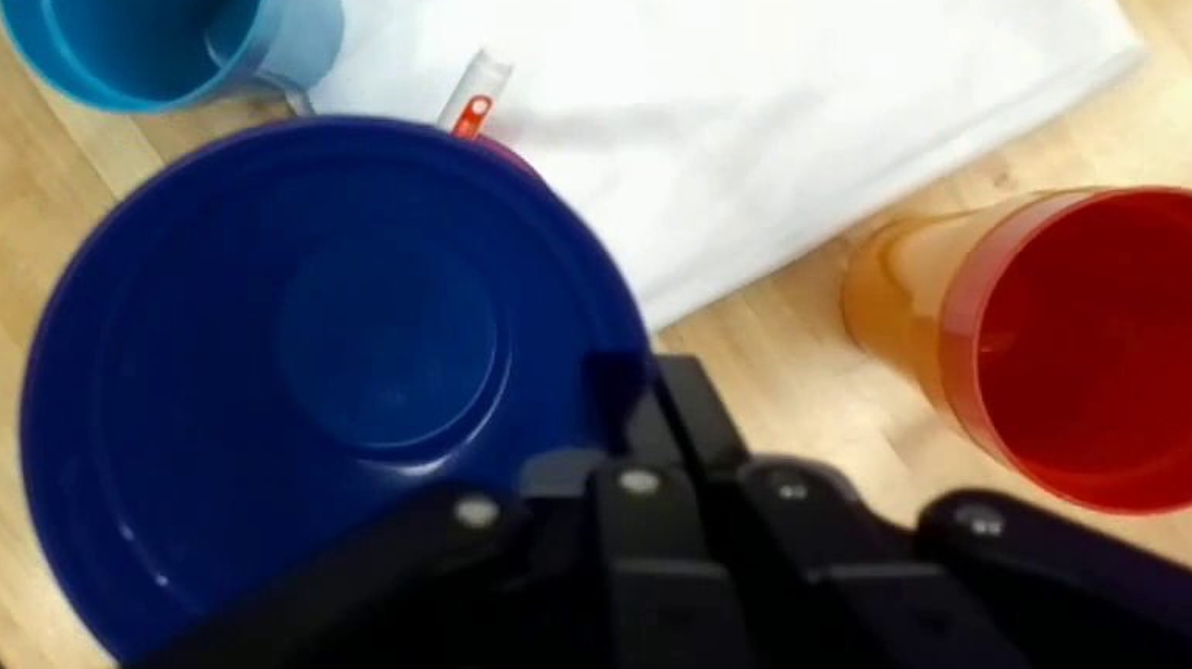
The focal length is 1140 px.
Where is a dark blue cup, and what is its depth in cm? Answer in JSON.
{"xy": [321, 375], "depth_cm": 21.3}
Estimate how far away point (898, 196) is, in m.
0.47
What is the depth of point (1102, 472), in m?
0.34
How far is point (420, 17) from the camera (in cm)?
48.6
